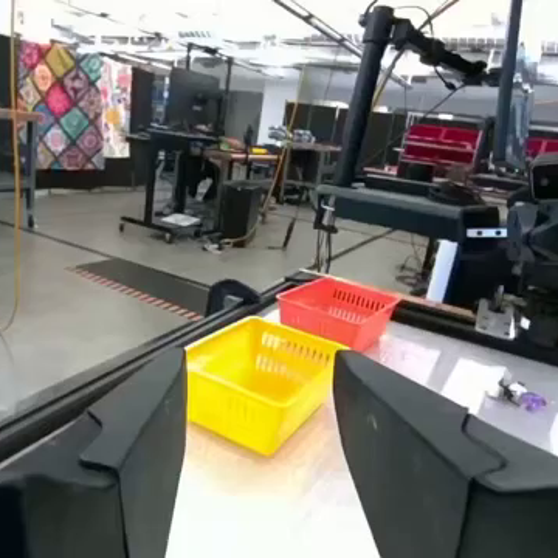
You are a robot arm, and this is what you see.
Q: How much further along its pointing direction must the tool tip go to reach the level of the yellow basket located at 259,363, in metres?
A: Looks like 0.374 m.
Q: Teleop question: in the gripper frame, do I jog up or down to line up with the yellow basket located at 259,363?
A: Move the gripper down.
